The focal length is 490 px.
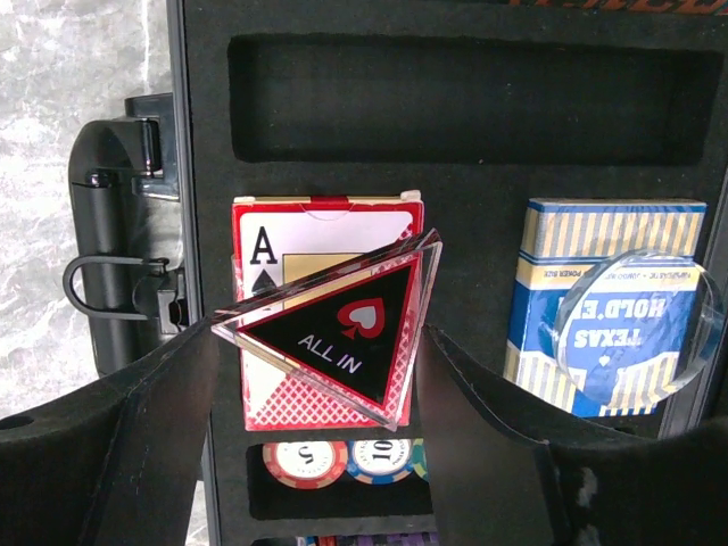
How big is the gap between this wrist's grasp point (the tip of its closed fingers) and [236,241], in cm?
4.5

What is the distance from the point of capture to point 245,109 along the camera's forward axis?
17.3cm

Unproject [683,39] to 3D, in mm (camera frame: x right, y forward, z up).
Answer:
(110, 176, 81)

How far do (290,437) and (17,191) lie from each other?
0.162 meters

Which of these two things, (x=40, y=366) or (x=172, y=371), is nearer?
(x=172, y=371)

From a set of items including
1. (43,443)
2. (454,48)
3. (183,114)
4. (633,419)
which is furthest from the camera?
(633,419)

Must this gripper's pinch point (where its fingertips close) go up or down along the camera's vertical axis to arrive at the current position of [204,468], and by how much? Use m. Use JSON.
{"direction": "down", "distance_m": 0.064}

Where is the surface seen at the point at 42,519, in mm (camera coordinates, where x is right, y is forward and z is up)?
(-40, 59, -31)

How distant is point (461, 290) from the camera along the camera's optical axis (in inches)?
7.55

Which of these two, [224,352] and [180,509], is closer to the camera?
[180,509]

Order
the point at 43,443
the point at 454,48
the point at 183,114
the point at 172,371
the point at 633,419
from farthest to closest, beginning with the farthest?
the point at 633,419, the point at 454,48, the point at 183,114, the point at 172,371, the point at 43,443

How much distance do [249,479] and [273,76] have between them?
0.543 feet

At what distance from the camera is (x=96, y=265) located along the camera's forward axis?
0.658ft

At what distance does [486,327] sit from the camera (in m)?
0.199

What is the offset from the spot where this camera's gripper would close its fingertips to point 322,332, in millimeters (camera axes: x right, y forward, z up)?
(2, 0, 0)

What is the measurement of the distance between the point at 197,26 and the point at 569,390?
0.193m

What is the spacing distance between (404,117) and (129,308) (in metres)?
0.141

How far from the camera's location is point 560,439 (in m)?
0.066

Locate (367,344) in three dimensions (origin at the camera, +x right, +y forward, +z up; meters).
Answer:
(0.001, 0.152, -0.022)

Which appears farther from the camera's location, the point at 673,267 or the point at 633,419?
the point at 633,419

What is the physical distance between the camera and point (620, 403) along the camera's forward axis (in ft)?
0.669

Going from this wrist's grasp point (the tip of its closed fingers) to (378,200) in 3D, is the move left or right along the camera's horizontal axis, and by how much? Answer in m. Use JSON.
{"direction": "right", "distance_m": 0.019}

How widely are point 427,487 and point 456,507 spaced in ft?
0.492

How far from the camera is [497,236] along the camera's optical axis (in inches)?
7.38

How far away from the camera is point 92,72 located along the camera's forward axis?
19.9 centimetres

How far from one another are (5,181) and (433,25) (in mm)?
191

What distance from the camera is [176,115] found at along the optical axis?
0.515ft
